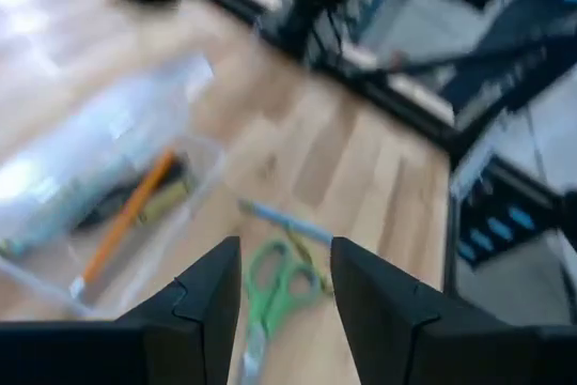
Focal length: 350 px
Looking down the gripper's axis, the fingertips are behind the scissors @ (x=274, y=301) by 17.9 cm.
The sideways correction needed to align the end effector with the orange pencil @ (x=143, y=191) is 12.5 cm to the left.
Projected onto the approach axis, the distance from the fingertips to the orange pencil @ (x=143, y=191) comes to 22.6 cm.
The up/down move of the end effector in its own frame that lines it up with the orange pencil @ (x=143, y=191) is 5.8 cm down.
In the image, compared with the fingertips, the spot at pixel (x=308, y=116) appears higher.
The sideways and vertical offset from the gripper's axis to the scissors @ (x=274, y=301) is 0.4 cm to the right and 15.1 cm down.
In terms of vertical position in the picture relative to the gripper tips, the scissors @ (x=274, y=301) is further down.
